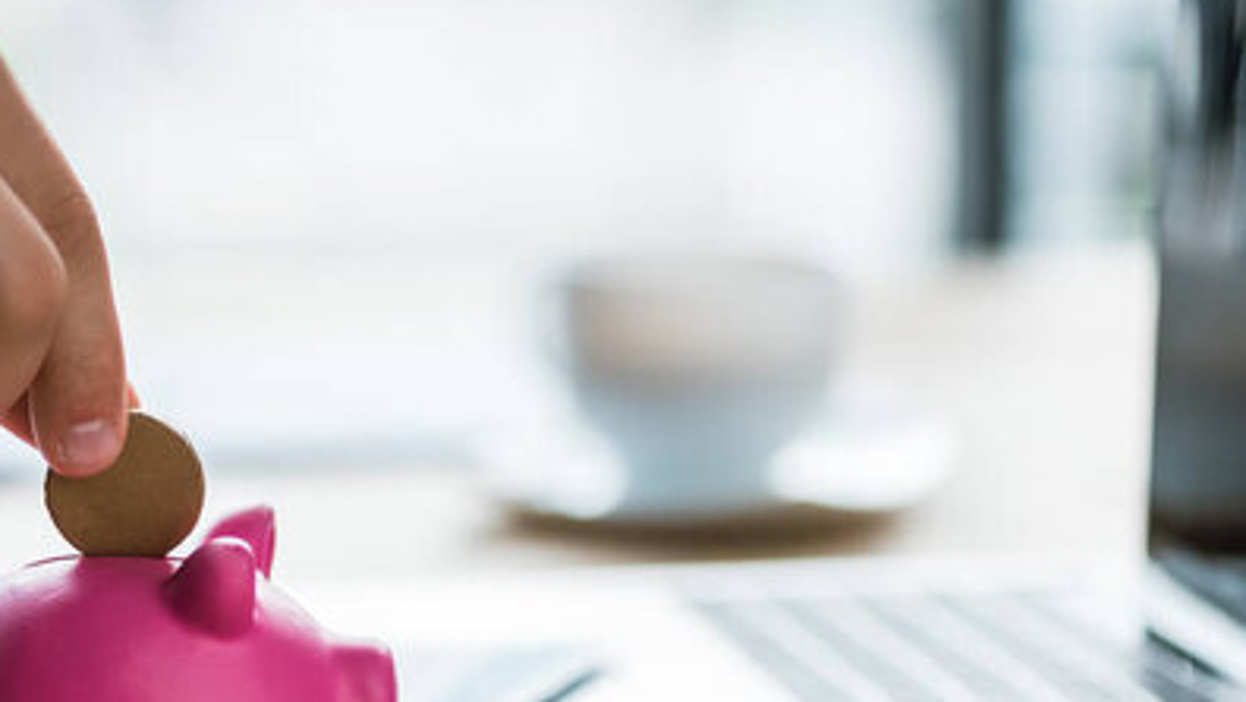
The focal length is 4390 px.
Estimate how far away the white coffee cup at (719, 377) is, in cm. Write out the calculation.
Endpoints: (563, 333), (841, 333)
Real span ≈ 6.8 cm
Span in the image = 841 - 563 = 278 px
Depth = focal length · real span / span in the image = 4390 · 6.8 / 278 = 107.4 cm
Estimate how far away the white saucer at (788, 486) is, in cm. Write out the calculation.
Endpoints: (483, 486), (959, 450)
Real span ≈ 11.8 cm
Span in the image = √((959 - 483)² + (486 - 450)²) = 477 px
Depth = focal length · real span / span in the image = 4390 · 11.8 / 477 = 108.6 cm
